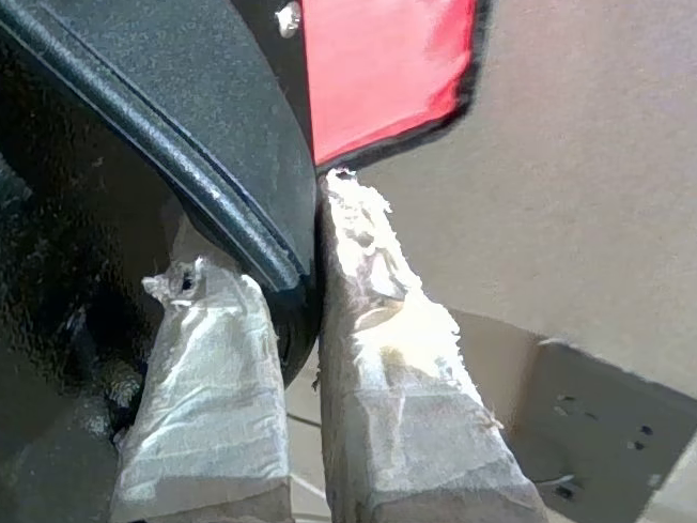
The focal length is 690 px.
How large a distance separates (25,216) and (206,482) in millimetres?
56

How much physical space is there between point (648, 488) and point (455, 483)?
1.648 feet

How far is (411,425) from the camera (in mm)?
81

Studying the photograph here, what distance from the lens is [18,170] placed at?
99 mm

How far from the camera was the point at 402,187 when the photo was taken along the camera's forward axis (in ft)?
1.454

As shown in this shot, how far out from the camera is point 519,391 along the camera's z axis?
51.6cm

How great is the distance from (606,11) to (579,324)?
199 millimetres

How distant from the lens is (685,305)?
411 millimetres

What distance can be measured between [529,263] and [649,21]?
15.9 centimetres

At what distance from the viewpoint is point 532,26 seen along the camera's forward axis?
34.3 cm

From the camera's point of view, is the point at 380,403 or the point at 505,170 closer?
the point at 380,403

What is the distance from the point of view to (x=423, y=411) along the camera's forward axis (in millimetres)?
83

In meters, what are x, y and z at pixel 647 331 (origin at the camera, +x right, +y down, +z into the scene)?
(0.169, 0.040, 0.435)

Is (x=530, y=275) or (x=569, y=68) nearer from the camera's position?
(x=569, y=68)

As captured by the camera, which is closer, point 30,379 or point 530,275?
point 30,379

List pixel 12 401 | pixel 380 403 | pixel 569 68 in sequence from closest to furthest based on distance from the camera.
pixel 380 403 < pixel 12 401 < pixel 569 68

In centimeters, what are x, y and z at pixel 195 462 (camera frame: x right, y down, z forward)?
(-1.7, 2.2, 7.4)

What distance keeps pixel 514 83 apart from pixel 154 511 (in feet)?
1.094

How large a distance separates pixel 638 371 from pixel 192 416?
0.429 metres

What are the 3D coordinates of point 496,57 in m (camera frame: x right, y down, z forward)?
(0.072, -0.103, 0.360)

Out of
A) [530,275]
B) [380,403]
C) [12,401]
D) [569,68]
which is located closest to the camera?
[380,403]

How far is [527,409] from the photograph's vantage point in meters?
0.522

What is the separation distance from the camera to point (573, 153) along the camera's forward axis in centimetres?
37.8
